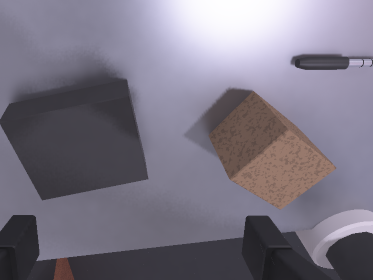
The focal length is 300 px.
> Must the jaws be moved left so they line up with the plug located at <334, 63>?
No.
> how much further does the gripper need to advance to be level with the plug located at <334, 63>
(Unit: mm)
104
